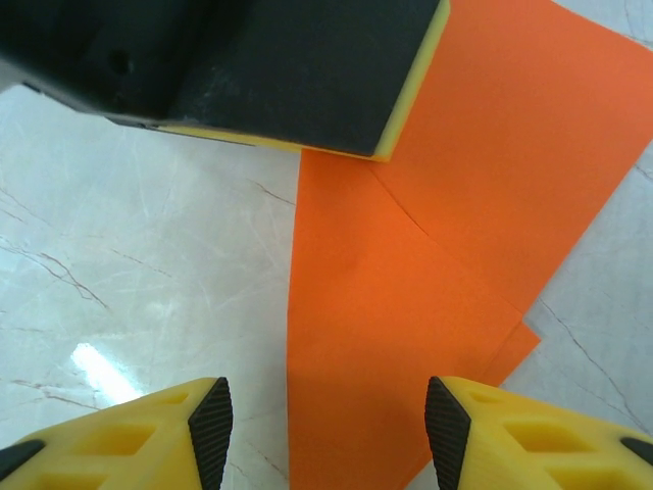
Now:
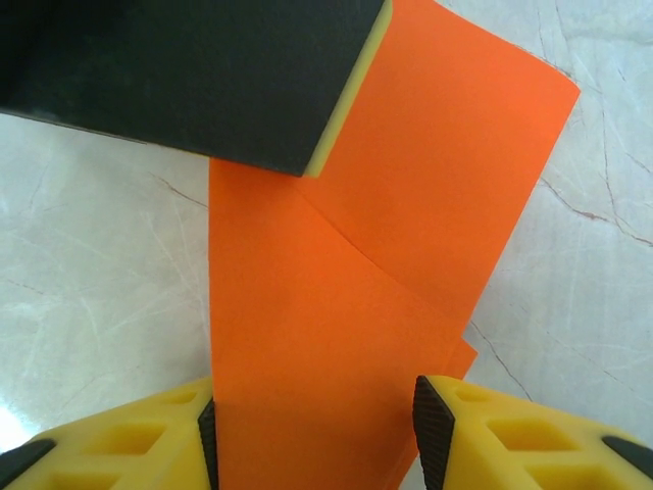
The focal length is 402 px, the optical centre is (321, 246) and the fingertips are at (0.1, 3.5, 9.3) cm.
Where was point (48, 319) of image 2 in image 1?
[175, 296]
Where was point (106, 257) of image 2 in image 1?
[216, 248]
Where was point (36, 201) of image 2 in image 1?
[166, 206]
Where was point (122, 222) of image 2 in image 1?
[228, 219]
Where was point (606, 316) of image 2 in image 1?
out of view
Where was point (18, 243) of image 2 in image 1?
[155, 238]
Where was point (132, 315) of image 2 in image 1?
[235, 295]
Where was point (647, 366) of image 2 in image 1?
out of view
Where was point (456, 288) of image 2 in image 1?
[522, 272]
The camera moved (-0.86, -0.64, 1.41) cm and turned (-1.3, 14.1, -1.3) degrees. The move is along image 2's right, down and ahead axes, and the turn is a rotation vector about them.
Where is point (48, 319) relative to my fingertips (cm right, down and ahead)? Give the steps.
Match in image 1: (175, 296)
Lens distortion: small
Without the rotation = (175, 296) rotated by (1.3, -14.1, 1.3) degrees = (49, 288)
Disparity in y = 288 - 319 = -31 px
Pixels from centre = 288 - 246 = 42 px
Depth = (focal length * move down - pixels from centre * move ahead) / disparity = (402 * (-0.64) - 42 * 1.41) / (-31) = (-257.28 - 59.22) / (-31) = -316.5 / (-31) = 10.2 cm
Right of the camera = (x - centre x) * depth / focal length = (48 - 321) * 10.2 / 402 = -6.9 cm
Down from the camera = (y - centre y) * depth / focal length = (319 - 246) * 10.2 / 402 = 1.9 cm
Offset = (right, down, depth) - fingertips = (-6.9, 1.9, 10.2) - (0.1, 3.5, 9.3) = (-7.0, -1.6, 0.9) cm
Is that point where the fingertips would close? no
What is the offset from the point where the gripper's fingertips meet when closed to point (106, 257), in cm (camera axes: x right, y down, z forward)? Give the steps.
Match in image 1: (216, 248)
Lens distortion: small
Without the rotation = (216, 248) rotated by (1.3, -14.1, 1.3) degrees = (101, 235)
Disparity in y = 235 - 257 = -22 px
Pixels from centre = 235 - 246 = -11 px
Depth = (focal length * move down - pixels from centre * move ahead) / disparity = (402 * (-0.64) - (-11) * 1.41) / (-22) = (-257.28 - (-15.51)) / (-22) = -241.77 / (-22) = 11.0 cm
Right of the camera = (x - centre x) * depth / focal length = (106 - 321) * 11.0 / 402 = -5.9 cm
Down from the camera = (y - centre y) * depth / focal length = (257 - 246) * 11.0 / 402 = 0.3 cm
Offset = (right, down, depth) - fingertips = (-5.9, 0.3, 11.0) - (0.1, 3.5, 9.3) = (-6.0, -3.2, 1.7) cm
Is that point where the fingertips would close? no
